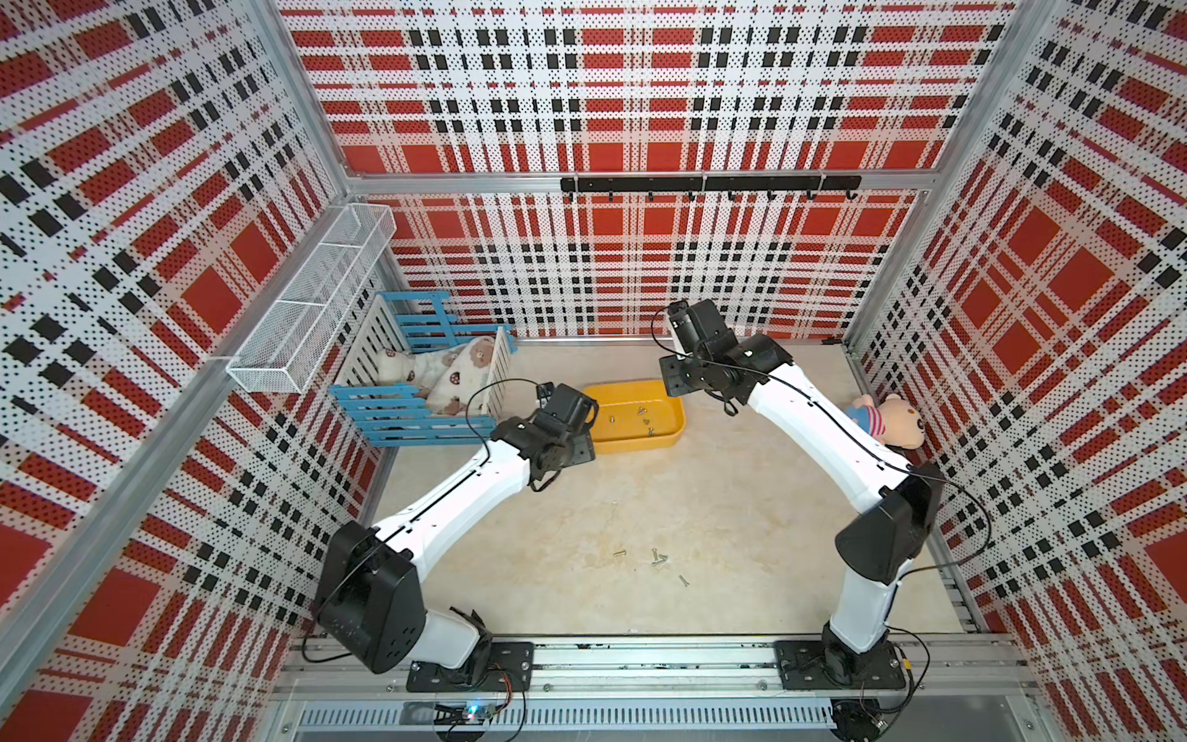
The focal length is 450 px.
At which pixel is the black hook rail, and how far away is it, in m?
(811, 183), 0.905 m
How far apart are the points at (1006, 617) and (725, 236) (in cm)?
90.3
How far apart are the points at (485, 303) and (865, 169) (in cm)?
93.2
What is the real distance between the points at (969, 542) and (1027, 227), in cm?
57.9
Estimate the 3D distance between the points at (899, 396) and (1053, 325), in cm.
37.2
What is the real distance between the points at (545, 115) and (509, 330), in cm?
58.9
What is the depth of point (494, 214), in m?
0.99
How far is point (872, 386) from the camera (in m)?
1.20
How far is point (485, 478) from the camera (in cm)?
52.2
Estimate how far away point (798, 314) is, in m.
1.23
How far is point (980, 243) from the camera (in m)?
0.84
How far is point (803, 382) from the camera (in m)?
0.54
